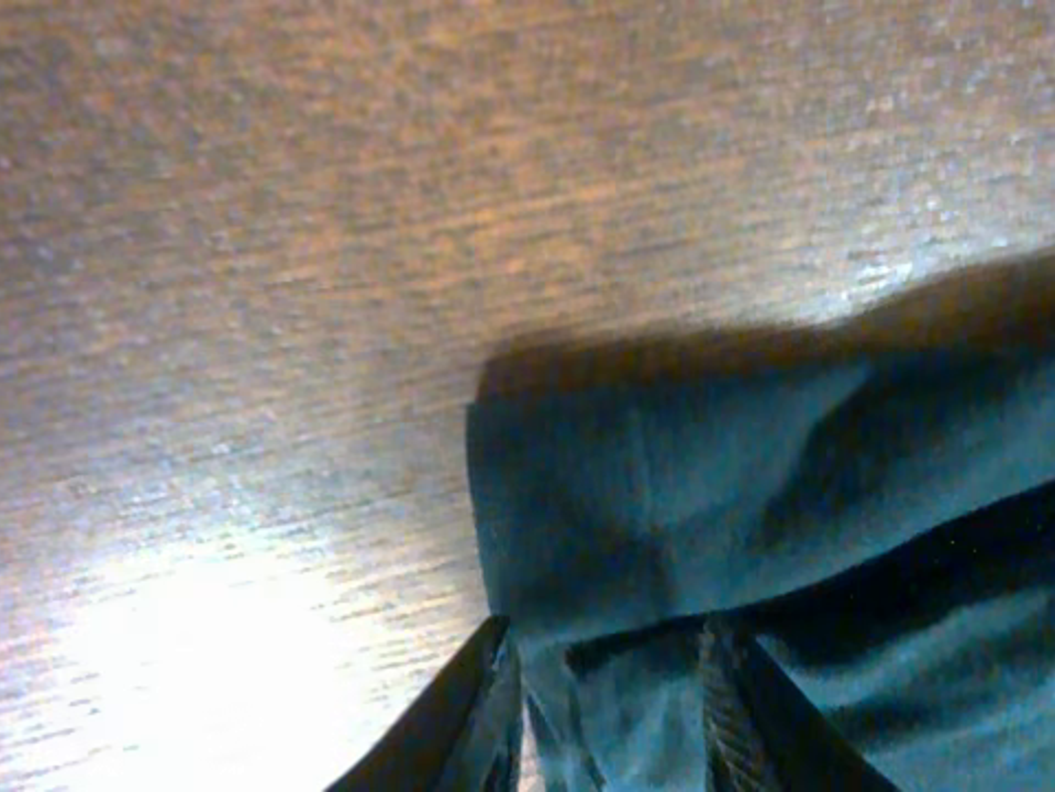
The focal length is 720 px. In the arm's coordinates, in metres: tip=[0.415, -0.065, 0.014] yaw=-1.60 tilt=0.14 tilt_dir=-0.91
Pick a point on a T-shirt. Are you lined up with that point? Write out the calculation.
T-shirt: pixel (968, 441)
Where the gripper would land: (603, 598)
Error right in the image: about 0.052 m
Error up in the image: about 0.024 m
Image right, in the arm's axes = (cos(yaw), sin(yaw)) = (cos(-1.60), sin(-1.60)) = (-0.029, -1.000)
Image up, in the arm's axes = (-sin(yaw), cos(yaw)) = (1.000, -0.029)
Move = error right * image right + error up * image up = 0.052 * (-0.029, -1.000) + 0.024 * (1.000, -0.029) = (0.022, -0.053) m
New position = tip + move = (0.415, -0.065) + (0.022, -0.053) = (0.437, -0.118) m
Distance to move = sqrt(0.022^2 + (-0.053)^2) = 0.057 m
Lined up (within 0.02 m)? 0.057 >= 0.02, so no
